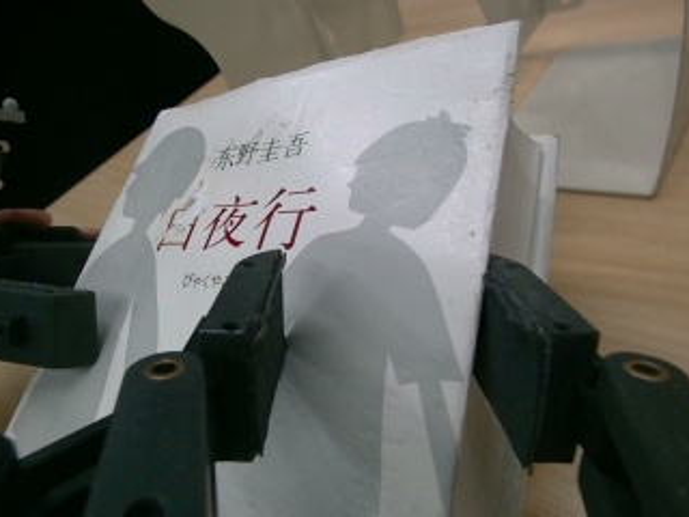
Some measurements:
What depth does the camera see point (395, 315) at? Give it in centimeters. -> 9.4 cm, roughly.
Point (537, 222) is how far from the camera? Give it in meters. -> Close to 0.136 m.
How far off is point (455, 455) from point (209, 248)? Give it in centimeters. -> My estimate is 10.0 cm.
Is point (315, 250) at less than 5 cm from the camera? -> no
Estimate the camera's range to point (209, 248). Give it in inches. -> 5.9 in.
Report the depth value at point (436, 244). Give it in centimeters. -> Roughly 9.6 cm from the viewpoint.
